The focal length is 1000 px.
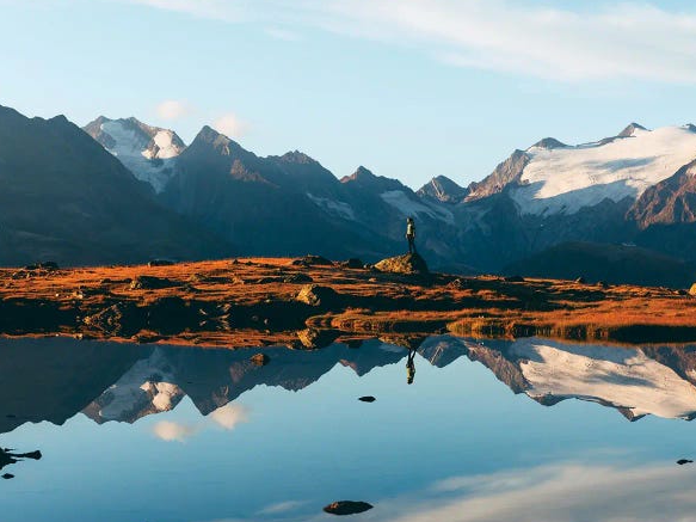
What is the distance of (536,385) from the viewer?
7281 centimetres

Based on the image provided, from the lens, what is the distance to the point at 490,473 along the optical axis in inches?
1826

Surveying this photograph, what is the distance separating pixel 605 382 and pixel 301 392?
77.0ft

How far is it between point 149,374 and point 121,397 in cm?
958

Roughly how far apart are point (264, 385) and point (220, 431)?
16458mm

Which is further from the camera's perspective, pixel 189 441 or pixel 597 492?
pixel 189 441

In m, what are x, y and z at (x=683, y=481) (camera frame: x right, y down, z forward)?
(15.25, 10.04, 44.92)

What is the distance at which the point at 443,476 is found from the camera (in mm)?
45815

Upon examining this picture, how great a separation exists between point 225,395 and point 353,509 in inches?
1200

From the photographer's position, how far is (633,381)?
75323mm

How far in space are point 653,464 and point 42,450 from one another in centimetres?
3116

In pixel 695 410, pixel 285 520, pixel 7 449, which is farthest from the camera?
pixel 695 410

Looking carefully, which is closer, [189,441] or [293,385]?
[189,441]

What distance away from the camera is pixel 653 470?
47572 millimetres

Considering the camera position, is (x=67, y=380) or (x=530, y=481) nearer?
(x=530, y=481)

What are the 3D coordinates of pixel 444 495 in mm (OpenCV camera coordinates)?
(4095, 9911, 42230)

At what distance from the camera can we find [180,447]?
53.0 metres

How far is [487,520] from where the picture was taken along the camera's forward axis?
38.8 metres

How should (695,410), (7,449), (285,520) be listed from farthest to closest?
1. (695,410)
2. (7,449)
3. (285,520)

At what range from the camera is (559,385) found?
74424 mm

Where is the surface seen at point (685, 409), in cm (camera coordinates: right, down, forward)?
(2242, 983, 6560)

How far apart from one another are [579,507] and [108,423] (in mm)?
31542

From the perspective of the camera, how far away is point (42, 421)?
61.5 metres
